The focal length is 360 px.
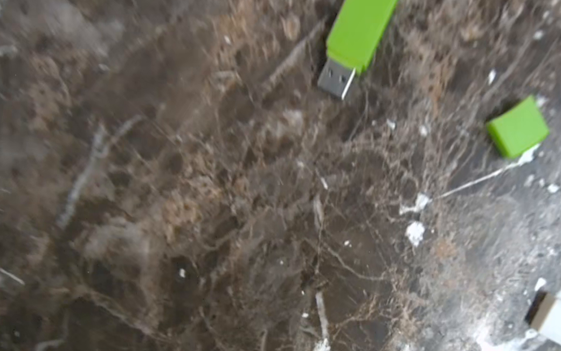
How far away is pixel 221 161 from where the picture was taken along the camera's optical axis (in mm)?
167

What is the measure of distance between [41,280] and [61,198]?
0.037 metres

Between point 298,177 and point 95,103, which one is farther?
point 95,103

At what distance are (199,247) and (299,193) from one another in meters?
0.050

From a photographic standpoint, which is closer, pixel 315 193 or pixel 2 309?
pixel 315 193

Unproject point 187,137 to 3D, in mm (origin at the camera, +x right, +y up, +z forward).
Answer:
(-39, 14, 170)

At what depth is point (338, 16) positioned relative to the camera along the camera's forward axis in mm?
149

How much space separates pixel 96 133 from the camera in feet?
0.588

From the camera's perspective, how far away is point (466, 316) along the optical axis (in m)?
0.142

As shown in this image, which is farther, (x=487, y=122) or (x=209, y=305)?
(x=209, y=305)

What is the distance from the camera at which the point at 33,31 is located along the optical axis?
18.6 cm

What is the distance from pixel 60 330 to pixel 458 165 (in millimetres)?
193

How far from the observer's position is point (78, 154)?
181 millimetres

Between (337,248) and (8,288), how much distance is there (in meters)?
0.153

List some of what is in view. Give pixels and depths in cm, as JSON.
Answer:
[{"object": "marble table", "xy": [111, 231], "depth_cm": 17.7}, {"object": "green usb drive", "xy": [366, 5], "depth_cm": 14.7}]

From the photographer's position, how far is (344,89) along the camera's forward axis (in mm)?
150

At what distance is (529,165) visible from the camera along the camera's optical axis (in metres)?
0.138

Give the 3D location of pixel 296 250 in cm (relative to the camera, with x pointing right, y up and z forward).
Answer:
(0.8, -3.2, 15.9)
